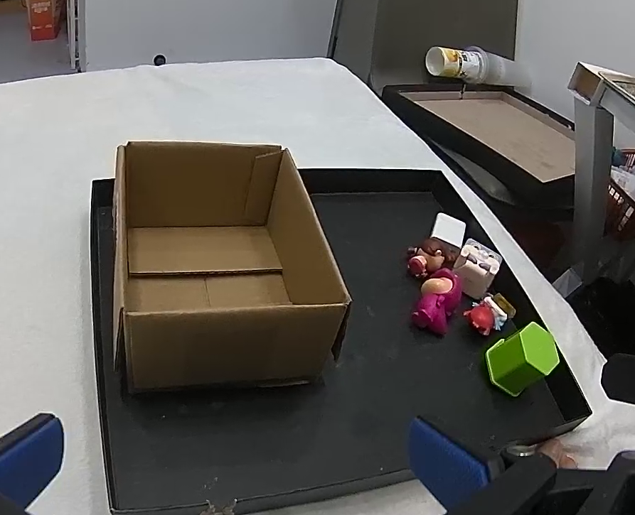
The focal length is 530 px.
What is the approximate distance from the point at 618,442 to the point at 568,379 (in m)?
0.087

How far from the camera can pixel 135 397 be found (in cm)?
38.7

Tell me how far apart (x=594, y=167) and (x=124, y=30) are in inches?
62.60

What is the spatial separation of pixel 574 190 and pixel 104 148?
0.727 metres

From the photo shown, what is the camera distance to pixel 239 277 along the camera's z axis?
0.493 metres

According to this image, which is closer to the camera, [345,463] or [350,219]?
[345,463]

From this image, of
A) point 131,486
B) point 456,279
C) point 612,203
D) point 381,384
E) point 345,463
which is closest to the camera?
point 131,486

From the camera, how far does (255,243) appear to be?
529mm

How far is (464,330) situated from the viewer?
0.523 metres

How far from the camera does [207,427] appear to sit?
0.383 metres

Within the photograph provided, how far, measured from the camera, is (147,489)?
333 millimetres

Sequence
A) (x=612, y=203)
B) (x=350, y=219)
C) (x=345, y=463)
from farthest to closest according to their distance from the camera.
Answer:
(x=612, y=203), (x=350, y=219), (x=345, y=463)

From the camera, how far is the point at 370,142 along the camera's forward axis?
78.1cm

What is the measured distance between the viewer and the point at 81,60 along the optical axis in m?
1.748

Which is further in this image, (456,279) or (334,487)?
(456,279)

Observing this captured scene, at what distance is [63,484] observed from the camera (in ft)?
1.042

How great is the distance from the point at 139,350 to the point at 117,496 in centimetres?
10.5

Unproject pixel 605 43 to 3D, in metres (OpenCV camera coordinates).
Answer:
(0.639, -0.468, 0.971)

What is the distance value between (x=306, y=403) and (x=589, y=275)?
27.87 inches

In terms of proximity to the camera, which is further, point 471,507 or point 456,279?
point 456,279

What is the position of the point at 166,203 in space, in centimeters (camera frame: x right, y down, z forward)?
(-14.4, -5.3, 49.7)

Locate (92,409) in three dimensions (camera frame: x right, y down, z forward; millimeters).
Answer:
(-170, 115, 367)

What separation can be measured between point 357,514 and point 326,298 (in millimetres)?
167
